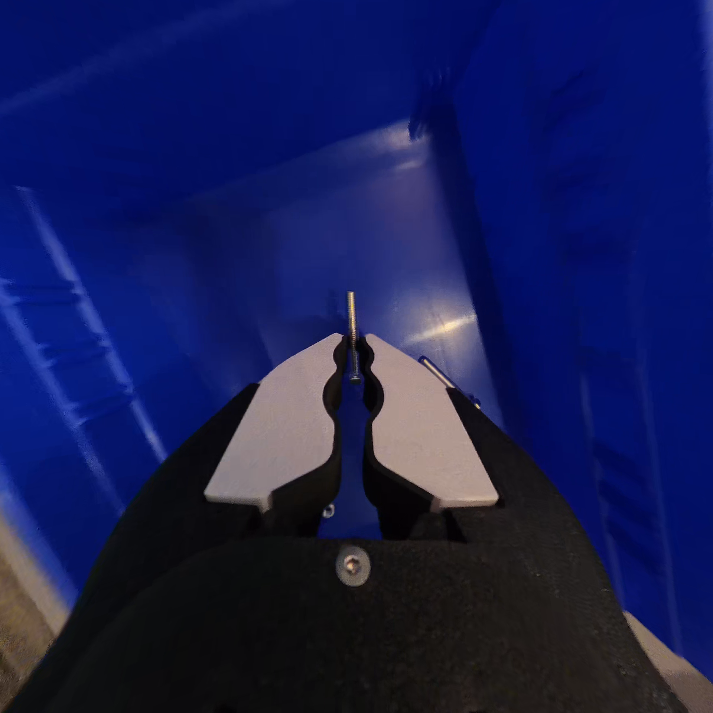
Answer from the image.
For the log: distance between the thin silver bolt at [351, 312] and the blue bin at [231, 193]? Answer: 9.8 cm
Am I right that the thin silver bolt at [351, 312] is closer to the camera than the blue bin at [231, 193], or not? (yes/no) Answer: Yes
Can you tell how far the surface at [117, 144] is from the camera? Answer: 11.3 cm
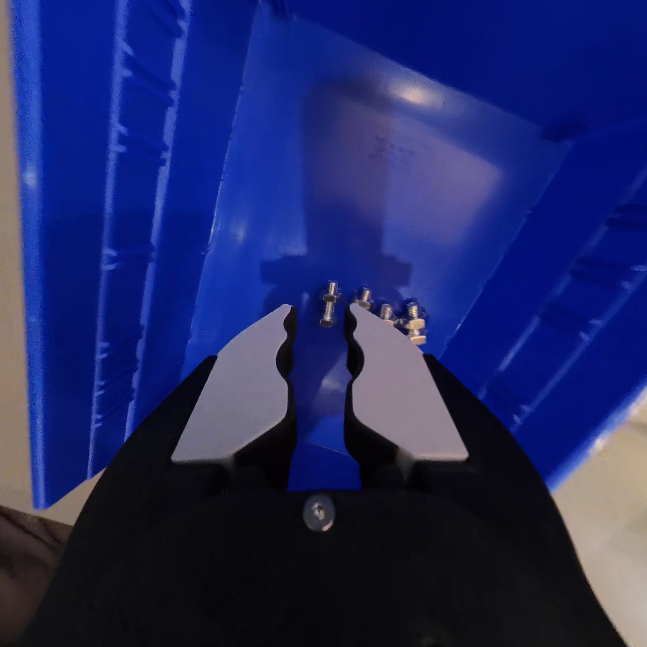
For the log: distance between the blue bin at [455, 182] and the surface at [293, 159]? Answer: 9.8 cm
Am I right that the blue bin at [455, 182] is closer to the camera than the surface at [304, 327], or not? (yes/no) Answer: Yes
Can you tell how far the surface at [534, 249] is from the camera? Answer: 15.3 cm
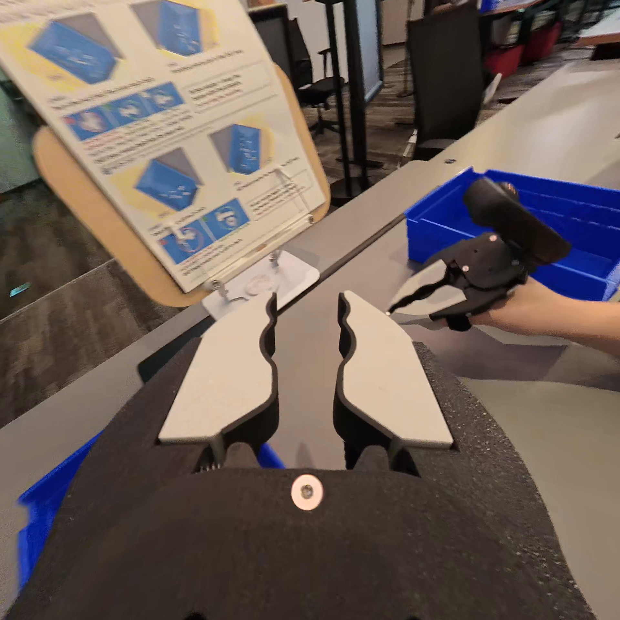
For the log: distance between the grey table at [553, 134] and the blue compartment bin at [553, 214]? Answer: 62.6 cm
Am I right that the grey table at [553, 134] is closer to the camera than the white stand at [291, 274], or not? (yes/no) Answer: No
Can you tell how far the blue compartment bin at [553, 214] is from the camera? Answer: 46.1 cm
